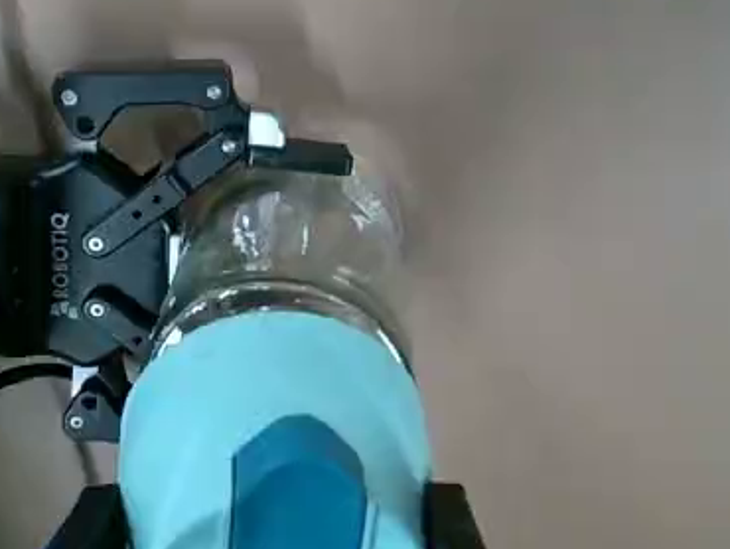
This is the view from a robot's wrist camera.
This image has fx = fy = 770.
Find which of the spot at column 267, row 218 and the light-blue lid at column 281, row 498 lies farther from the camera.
spot at column 267, row 218
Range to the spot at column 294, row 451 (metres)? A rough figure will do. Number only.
0.12
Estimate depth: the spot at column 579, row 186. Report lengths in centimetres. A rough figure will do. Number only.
32
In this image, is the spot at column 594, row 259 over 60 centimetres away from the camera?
No
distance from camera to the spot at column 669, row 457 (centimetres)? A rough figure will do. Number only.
36
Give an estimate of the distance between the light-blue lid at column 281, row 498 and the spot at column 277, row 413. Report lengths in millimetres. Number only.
15
